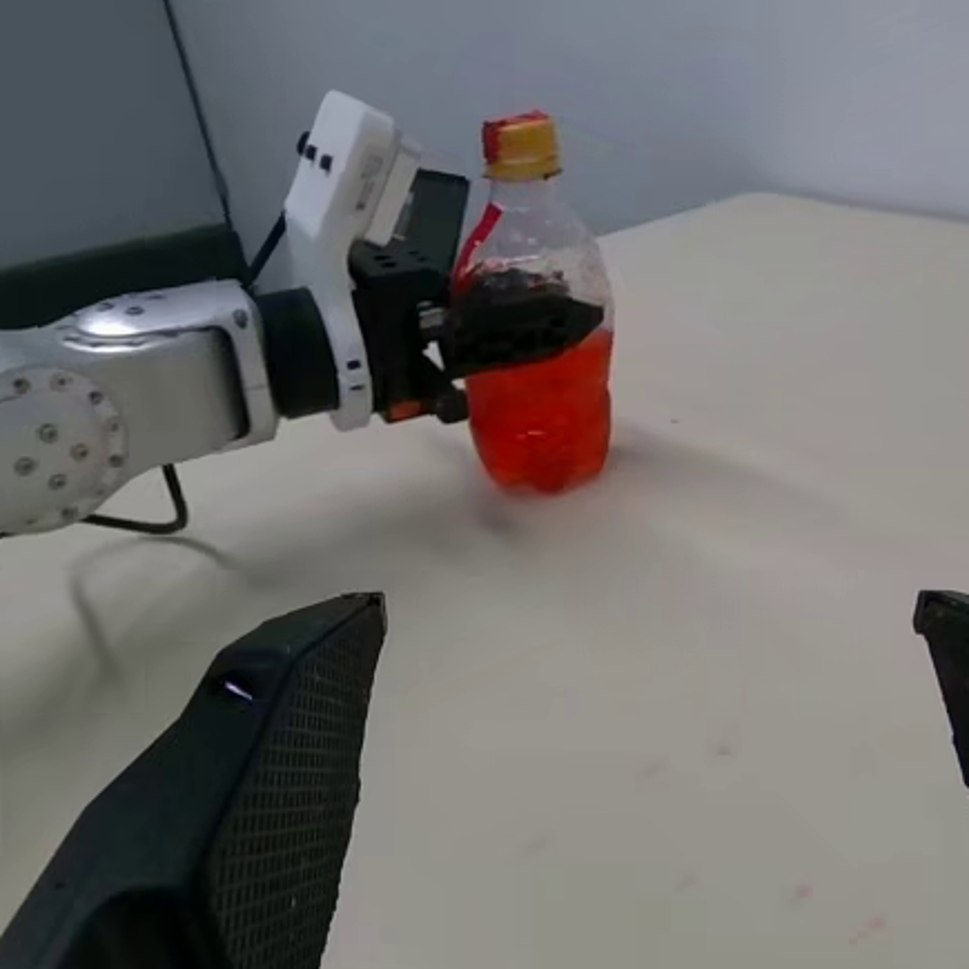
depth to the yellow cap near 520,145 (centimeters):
35.1
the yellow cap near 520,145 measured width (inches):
1.2
